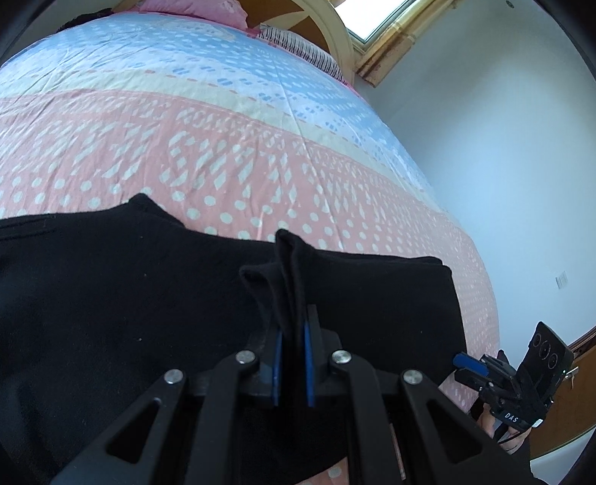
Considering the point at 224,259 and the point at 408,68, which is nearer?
the point at 224,259

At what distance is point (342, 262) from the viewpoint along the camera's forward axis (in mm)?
160

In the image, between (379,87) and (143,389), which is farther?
(379,87)

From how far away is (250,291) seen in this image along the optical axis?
11.7cm

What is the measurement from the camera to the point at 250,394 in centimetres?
5.9

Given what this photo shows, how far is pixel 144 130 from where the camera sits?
0.536 ft

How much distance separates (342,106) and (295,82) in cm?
18.6

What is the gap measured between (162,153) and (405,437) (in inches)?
9.09

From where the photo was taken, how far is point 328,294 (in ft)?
0.464

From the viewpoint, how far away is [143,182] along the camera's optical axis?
139mm

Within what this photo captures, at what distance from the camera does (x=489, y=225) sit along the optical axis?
1.167 meters

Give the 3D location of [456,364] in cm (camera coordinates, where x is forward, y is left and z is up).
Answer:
(19.6, -18.6, -13.8)

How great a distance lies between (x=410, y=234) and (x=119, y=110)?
415 mm

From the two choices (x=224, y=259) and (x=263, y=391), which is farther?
(x=224, y=259)

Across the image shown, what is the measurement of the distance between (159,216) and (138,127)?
0.127 m

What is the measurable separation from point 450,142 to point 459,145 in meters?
0.083

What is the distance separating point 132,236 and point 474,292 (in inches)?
22.58

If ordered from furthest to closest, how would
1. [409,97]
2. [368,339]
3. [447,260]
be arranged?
[409,97]
[447,260]
[368,339]

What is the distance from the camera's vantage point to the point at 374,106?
182.7 centimetres

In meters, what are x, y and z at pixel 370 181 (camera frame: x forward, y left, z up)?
(0.370, -0.121, 0.103)

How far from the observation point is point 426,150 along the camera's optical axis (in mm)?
1641

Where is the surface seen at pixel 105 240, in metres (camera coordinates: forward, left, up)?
(0.090, 0.099, 0.003)

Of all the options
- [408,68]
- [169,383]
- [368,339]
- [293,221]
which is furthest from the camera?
[408,68]
